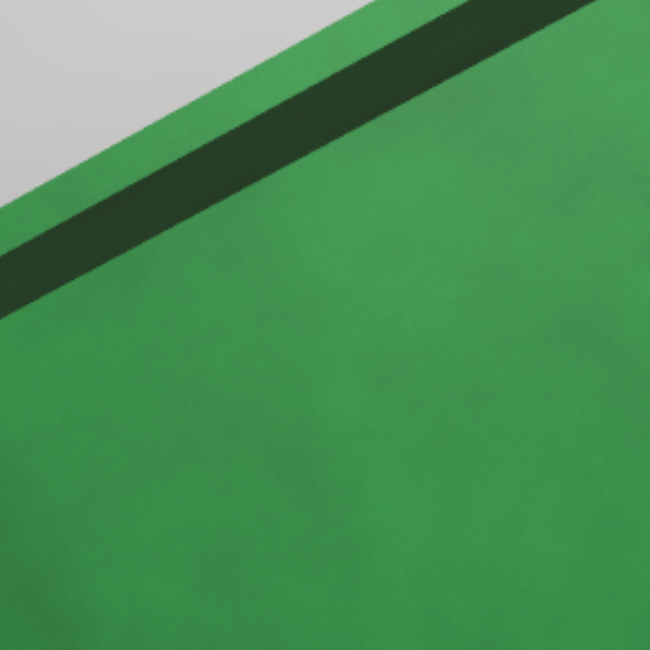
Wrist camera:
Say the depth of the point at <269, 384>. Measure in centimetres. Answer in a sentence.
From the lens, the point at <269, 384> is about 22.3 cm away.
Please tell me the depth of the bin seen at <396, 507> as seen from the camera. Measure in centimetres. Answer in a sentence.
The bin seen at <396, 507> is at a depth of 22.5 cm.
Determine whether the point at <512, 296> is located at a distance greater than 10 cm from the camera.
Yes
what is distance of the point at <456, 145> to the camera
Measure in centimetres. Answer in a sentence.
The camera is separated from the point at <456, 145> by 21.9 cm.
